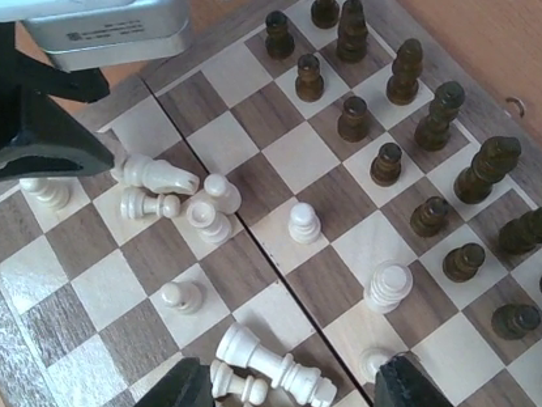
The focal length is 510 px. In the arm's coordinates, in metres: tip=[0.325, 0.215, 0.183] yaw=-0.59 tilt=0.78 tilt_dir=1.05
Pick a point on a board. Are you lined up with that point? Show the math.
Board: pixel (55, 289)
Where the gripper would land if lowered vertically: (313, 383)
Gap right in the image: about -0.131 m
Gap up in the image: about 0.042 m
Image right, in the arm's axes = (cos(yaw), sin(yaw)) = (cos(-0.59), sin(-0.59)) = (0.831, -0.556)
Image up, in the arm's axes = (-sin(yaw), cos(yaw)) = (0.556, 0.831)
Move = gap right * image right + gap up * image up = -0.131 * (0.831, -0.556) + 0.042 * (0.556, 0.831) = (-0.086, 0.108) m
Goal = tip + move = (0.325, 0.215) + (-0.086, 0.108) = (0.239, 0.323) m
Distance to move = sqrt((-0.086)^2 + 0.108^2) = 0.138 m
Lined up (within 0.02 m)? 0.138 >= 0.02, so no
